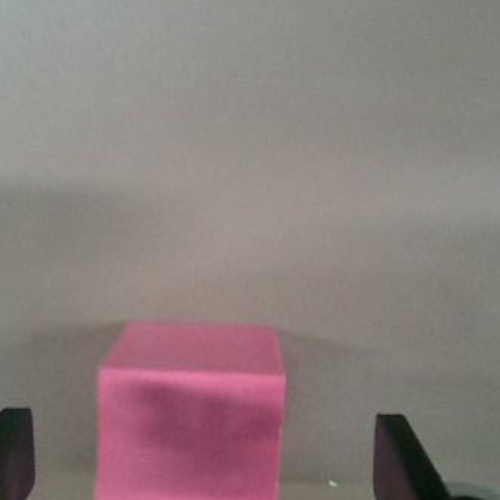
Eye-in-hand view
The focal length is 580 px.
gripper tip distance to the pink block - 0.019 metres
